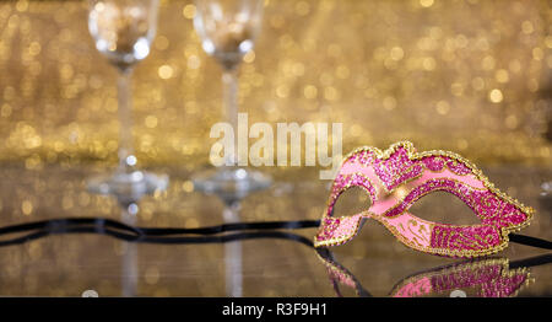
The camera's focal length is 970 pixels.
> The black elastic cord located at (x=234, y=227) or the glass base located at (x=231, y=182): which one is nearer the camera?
In this photo, of the black elastic cord located at (x=234, y=227) and the glass base located at (x=231, y=182), the one closer to the camera is the black elastic cord.
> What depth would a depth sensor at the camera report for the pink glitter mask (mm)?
In camera coordinates, the pink glitter mask has a depth of 648 millimetres.
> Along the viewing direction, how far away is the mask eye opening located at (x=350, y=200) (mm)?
The distance from the camera to the mask eye opening located at (x=350, y=200) is 821 millimetres.
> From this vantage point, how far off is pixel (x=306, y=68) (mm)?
The camera is separated from pixel (x=306, y=68) by 1086 millimetres.
